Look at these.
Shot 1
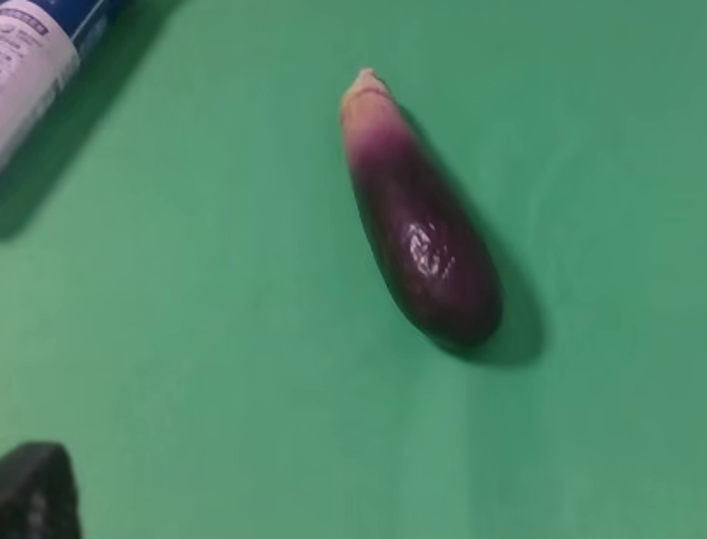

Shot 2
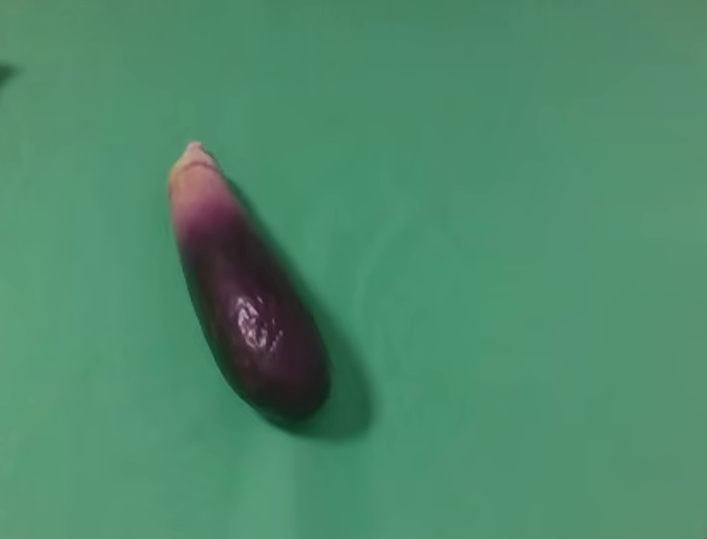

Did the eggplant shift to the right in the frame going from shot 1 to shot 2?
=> No.
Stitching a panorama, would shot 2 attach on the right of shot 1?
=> Yes.
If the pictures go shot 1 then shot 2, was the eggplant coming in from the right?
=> Yes.
